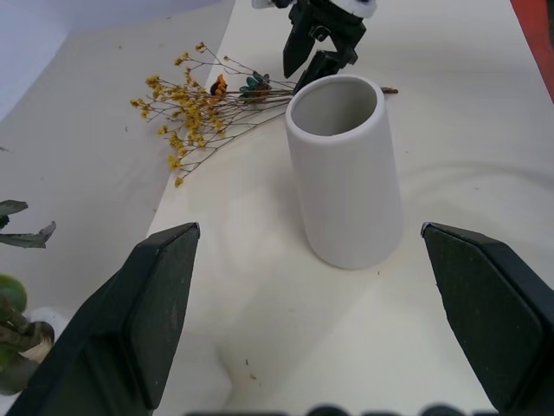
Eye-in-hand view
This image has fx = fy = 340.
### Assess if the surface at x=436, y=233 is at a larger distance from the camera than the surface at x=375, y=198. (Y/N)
N

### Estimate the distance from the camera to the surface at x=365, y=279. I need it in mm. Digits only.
274

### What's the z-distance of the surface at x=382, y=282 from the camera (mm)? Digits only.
269

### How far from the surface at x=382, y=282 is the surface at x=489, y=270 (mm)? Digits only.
206

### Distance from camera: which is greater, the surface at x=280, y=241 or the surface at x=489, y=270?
surface at x=280, y=241

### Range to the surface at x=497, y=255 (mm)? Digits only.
72

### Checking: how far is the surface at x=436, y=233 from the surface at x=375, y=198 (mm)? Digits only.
125

